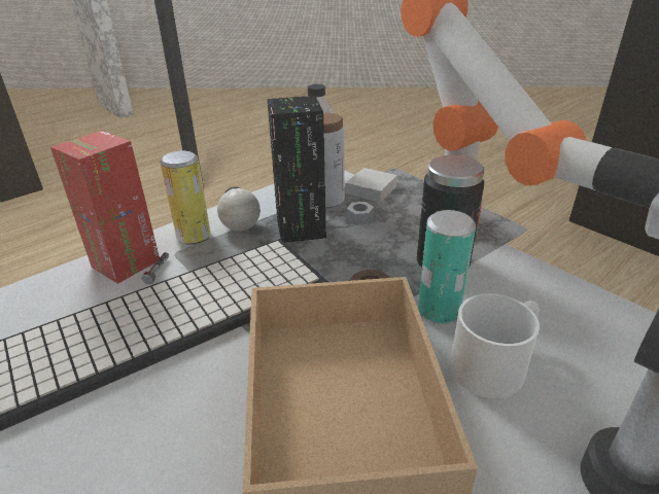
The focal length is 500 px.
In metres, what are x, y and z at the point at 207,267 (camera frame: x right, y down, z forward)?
(-0.168, 0.028, 0.693)

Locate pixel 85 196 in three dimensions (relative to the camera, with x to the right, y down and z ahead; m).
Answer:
(-0.301, -0.063, 0.623)

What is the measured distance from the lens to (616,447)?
1.361ft

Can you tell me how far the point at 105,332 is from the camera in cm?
58.8

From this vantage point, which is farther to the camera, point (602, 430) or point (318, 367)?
point (318, 367)

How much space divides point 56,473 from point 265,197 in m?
0.545

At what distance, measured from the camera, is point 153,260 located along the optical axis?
728mm

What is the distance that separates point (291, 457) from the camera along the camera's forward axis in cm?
46.4

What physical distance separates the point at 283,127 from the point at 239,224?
0.580 feet

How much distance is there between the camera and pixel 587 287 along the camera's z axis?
2.198 feet

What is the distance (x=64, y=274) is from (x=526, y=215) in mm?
2041

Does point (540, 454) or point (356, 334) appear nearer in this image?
point (540, 454)

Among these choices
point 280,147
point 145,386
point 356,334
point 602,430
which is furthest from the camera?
point 280,147

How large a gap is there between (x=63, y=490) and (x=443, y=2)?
2.317 feet

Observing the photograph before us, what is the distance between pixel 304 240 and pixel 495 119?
32.2cm

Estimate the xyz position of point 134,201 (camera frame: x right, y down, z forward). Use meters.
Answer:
(-0.259, -0.061, 0.668)

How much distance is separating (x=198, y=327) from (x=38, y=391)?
0.172m

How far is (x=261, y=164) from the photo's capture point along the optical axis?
2808 mm

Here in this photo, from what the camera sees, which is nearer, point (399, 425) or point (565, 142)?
point (399, 425)

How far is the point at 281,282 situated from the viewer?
66.1 cm

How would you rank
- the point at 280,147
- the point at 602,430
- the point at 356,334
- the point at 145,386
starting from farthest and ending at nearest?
1. the point at 280,147
2. the point at 356,334
3. the point at 145,386
4. the point at 602,430

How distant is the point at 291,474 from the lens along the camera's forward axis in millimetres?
450

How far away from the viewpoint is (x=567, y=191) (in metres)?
2.481
